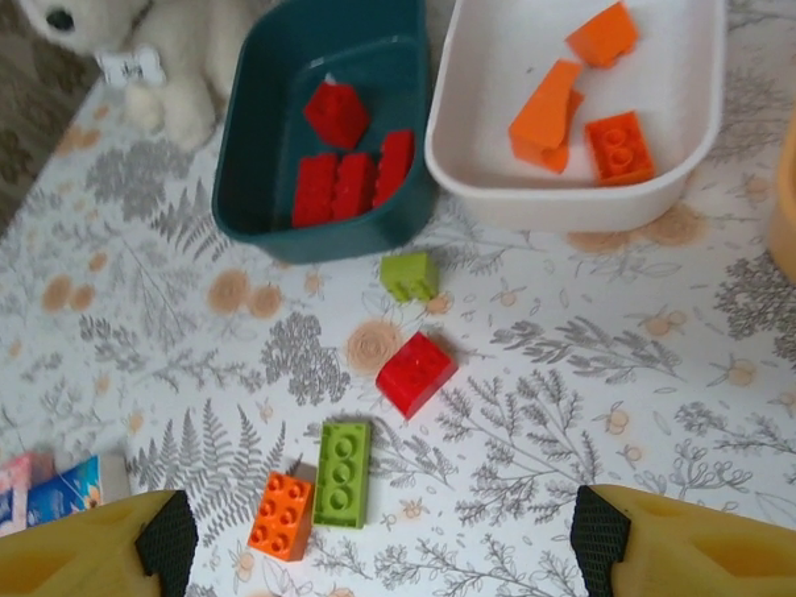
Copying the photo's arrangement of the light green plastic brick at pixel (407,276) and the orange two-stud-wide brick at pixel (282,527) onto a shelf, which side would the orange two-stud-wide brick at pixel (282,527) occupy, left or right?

left

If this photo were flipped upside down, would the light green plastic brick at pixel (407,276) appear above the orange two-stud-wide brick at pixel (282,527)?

no

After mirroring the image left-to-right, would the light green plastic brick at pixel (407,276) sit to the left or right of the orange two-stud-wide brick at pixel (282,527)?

left

